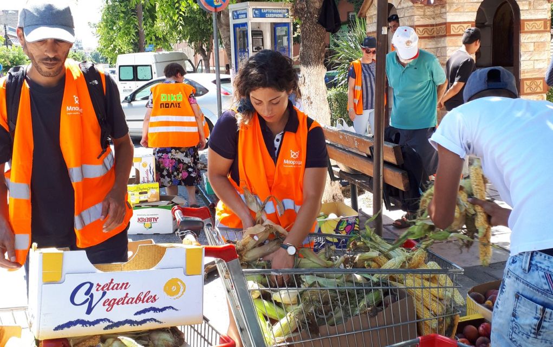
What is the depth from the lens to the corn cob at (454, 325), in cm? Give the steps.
Edges: (457, 314), (452, 338)
Actual size parallel to the image plane ~ 12.5 cm
Apparent size = sqrt((457 - 452)**2 + (338 - 314)**2) = 25 px
Focal length ~ 540 px
Depth = focal length * actual size / apparent size = 540 * 12.5 / 25 = 270.0 cm
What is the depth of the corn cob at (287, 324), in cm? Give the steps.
Edges: (274, 336), (302, 311)
Actual size parallel to the image plane ~ 16.9 cm
Apparent size = sqrt((302 - 274)**2 + (336 - 311)**2) = 38 px
Depth = focal length * actual size / apparent size = 540 * 16.9 / 38 = 240.2 cm
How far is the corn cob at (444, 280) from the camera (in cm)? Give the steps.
Edges: (429, 261), (460, 305)
Actual size parallel to the image plane ~ 26.9 cm
Apparent size = sqrt((460 - 429)**2 + (305 - 261)**2) = 54 px
Depth = focal length * actual size / apparent size = 540 * 26.9 / 54 = 269.0 cm
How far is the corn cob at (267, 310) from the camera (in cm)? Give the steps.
Edges: (253, 301), (285, 315)
Actual size parallel to the image plane ~ 16.2 cm
Apparent size = sqrt((285 - 253)**2 + (315 - 301)**2) = 35 px
Depth = focal length * actual size / apparent size = 540 * 16.2 / 35 = 249.9 cm
